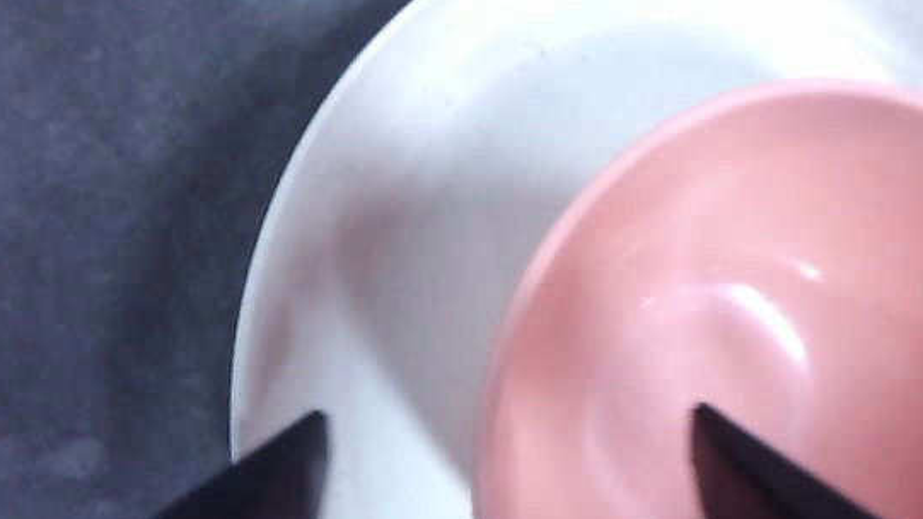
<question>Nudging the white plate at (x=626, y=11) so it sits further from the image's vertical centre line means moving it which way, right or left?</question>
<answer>Right</answer>
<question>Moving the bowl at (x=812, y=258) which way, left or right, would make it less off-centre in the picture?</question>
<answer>Left</answer>
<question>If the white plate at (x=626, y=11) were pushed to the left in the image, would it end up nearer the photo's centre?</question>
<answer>Yes</answer>
